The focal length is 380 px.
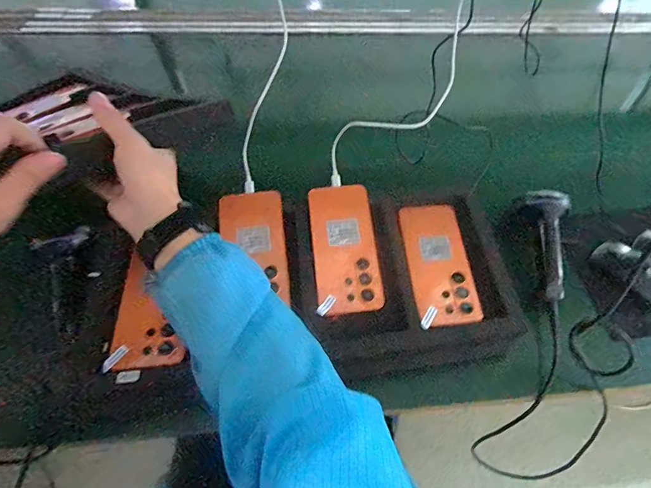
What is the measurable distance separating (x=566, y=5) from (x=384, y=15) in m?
0.496

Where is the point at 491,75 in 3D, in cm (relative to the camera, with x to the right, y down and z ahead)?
(39.8, -40.5, 88.1)

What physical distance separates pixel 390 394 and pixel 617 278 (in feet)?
1.194

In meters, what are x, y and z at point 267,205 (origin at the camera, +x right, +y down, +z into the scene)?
(-0.074, -0.049, 0.502)

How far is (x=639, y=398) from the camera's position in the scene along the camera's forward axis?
101.0 cm

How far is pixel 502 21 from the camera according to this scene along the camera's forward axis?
875 mm

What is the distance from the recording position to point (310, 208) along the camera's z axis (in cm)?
49.6

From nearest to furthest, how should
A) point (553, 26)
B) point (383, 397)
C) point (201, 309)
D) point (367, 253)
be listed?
point (201, 309) → point (383, 397) → point (367, 253) → point (553, 26)

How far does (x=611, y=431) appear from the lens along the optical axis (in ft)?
3.231

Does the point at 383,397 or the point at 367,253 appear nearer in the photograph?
the point at 383,397

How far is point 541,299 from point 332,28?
0.719 metres

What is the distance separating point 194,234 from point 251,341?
109mm

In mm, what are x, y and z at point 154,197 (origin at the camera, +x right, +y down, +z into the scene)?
(-148, -41, 351)

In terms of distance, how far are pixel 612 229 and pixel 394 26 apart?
0.617 meters

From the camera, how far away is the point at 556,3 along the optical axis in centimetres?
91.6

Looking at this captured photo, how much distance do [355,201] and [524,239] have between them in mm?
231

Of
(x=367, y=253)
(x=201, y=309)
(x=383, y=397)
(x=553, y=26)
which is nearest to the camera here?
(x=201, y=309)

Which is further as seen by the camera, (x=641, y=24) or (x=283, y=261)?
(x=641, y=24)

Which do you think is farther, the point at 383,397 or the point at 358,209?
the point at 358,209

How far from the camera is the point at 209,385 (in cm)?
31.5

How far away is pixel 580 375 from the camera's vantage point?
444 mm

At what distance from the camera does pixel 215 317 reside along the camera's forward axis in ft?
1.049

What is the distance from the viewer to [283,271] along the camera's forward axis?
0.468 meters
